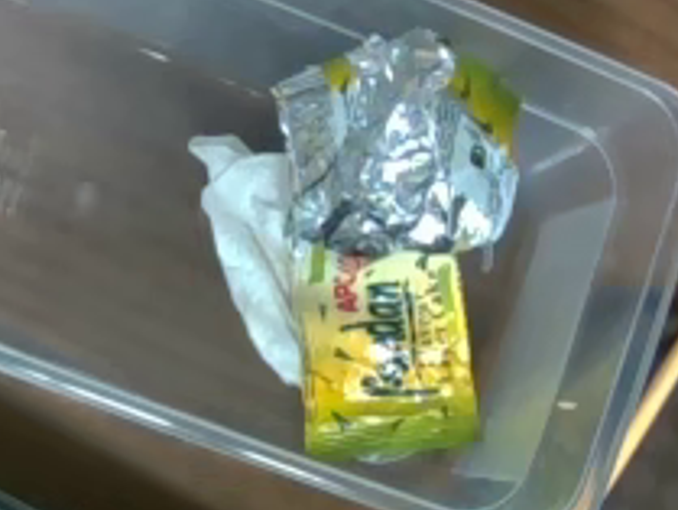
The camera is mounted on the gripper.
[request] Tell me which of the spot at (569, 453) and the spot at (270, 183) sits nearer to the lens. Reply in plain English.
[reply] That's the spot at (569, 453).
[request] Tell me which of the spot at (361, 466) and the spot at (420, 505) sits nearer to the lens. Reply in plain English.
[reply] That's the spot at (420, 505).
[request] Tell me which of the spot at (420, 99) and the spot at (410, 297) sits nearer to the lens. Reply in plain English.
[reply] That's the spot at (420, 99).
[request] Tell me the distance from the viewpoint to the spot at (676, 115). Reply in plain English.
[reply] Close to 29.6 centimetres.
